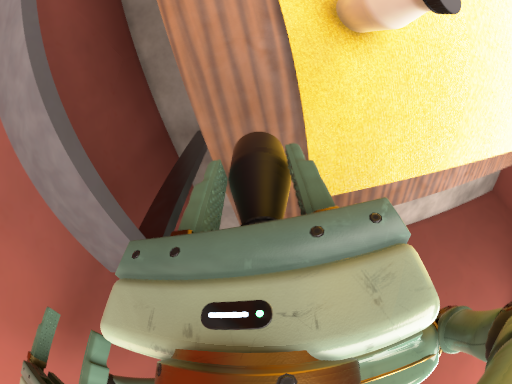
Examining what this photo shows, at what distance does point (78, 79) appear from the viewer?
0.382 meters

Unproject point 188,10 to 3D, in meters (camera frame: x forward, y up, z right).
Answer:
(0.165, 0.233, -0.087)

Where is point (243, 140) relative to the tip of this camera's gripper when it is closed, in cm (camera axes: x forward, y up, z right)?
(2.2, 2.4, -1.0)

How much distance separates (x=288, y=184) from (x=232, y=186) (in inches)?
1.63

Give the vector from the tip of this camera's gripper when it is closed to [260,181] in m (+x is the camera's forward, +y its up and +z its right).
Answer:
(-0.023, -0.016, 0.004)

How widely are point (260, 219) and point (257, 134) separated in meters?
0.095

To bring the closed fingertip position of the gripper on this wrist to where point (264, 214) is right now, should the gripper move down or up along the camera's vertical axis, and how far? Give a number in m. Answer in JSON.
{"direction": "down", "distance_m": 0.036}

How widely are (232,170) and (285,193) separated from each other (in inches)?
1.75

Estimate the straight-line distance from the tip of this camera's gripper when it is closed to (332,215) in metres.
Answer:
0.097

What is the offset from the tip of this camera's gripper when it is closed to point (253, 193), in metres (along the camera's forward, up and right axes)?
(-0.028, -0.024, -0.001)

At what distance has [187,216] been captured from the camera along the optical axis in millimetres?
101

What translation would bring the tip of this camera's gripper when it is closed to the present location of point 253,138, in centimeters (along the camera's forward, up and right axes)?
(1.7, 2.4, -0.1)

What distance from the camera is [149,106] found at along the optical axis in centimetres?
82.6

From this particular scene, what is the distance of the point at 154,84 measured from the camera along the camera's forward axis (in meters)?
0.820

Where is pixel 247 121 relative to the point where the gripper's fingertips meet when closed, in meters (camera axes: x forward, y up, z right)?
(0.118, 0.078, -0.011)

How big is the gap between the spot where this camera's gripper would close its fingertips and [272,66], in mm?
159

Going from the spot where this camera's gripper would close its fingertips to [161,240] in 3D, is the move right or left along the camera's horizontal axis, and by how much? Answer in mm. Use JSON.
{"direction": "left", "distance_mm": 38}

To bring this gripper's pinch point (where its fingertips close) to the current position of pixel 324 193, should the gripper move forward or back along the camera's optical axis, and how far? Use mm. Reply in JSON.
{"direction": "back", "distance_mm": 61}

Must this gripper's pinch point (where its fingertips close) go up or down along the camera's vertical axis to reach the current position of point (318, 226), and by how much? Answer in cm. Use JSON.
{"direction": "down", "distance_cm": 3.4}

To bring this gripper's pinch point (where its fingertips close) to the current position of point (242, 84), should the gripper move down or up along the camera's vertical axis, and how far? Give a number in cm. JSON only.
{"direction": "up", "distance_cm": 12.1}
